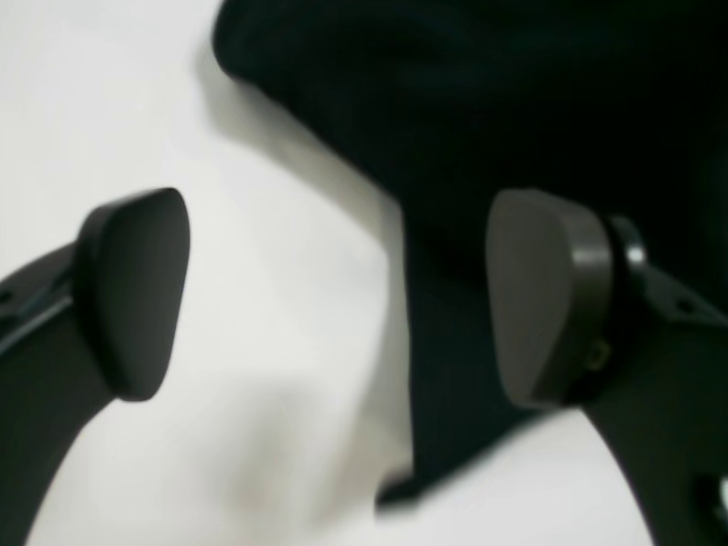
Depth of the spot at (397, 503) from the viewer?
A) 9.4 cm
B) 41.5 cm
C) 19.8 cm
C
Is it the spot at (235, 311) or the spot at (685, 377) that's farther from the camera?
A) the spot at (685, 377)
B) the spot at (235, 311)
B
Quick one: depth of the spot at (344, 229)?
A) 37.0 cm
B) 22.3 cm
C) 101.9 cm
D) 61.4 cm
B
